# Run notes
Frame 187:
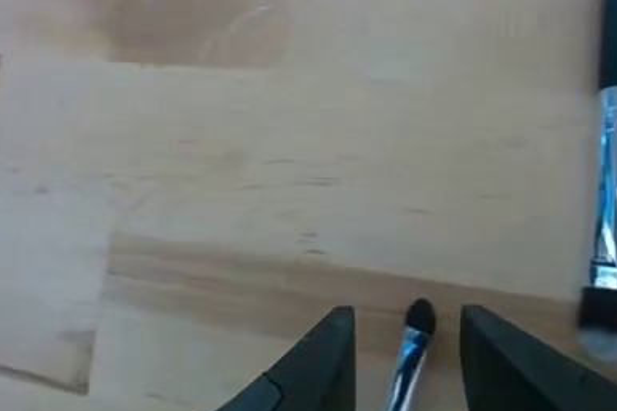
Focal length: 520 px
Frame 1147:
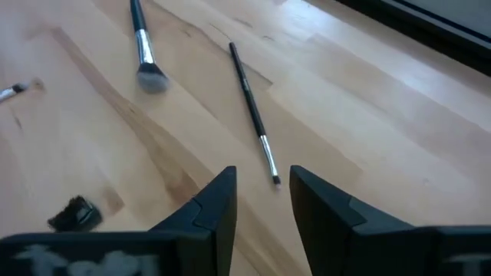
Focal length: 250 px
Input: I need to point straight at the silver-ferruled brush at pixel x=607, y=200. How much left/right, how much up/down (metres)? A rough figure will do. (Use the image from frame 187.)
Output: right: 0.04, up: 0.03
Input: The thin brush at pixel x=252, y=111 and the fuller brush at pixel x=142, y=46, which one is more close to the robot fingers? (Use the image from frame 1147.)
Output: thin brush
